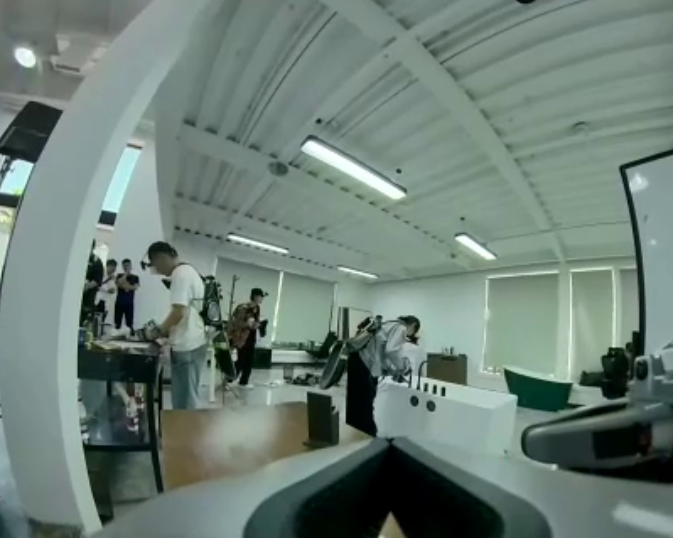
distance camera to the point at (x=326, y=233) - 479 cm
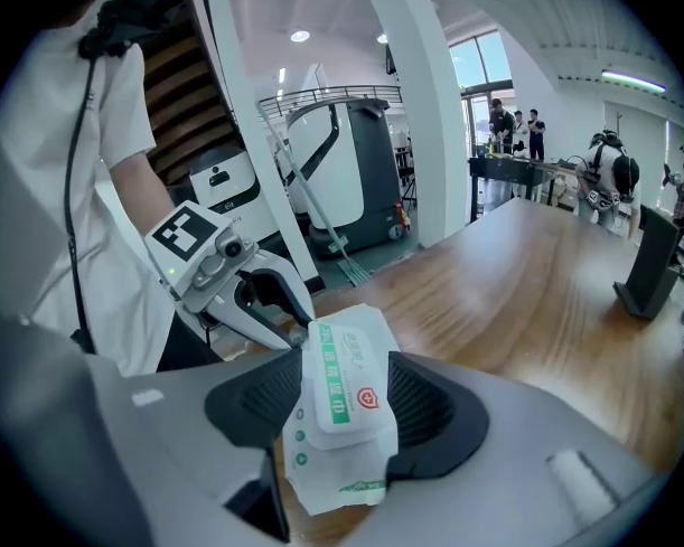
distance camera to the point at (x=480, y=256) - 27 cm
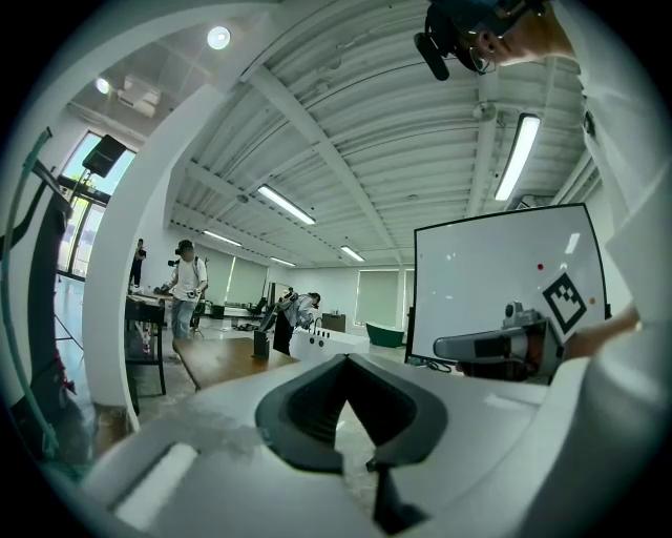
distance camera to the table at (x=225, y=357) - 69 cm
